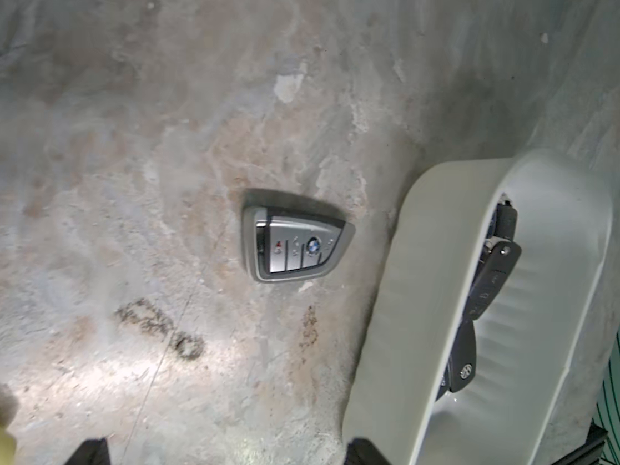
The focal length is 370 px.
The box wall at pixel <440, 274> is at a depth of nine inches.
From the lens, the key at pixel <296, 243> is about eight inches away.
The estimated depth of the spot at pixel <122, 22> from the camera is six inches.
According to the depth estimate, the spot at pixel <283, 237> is eight inches from the camera.
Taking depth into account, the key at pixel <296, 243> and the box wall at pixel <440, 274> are three inches apart.
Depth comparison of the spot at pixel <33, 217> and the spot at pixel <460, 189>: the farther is the spot at pixel <460, 189>.
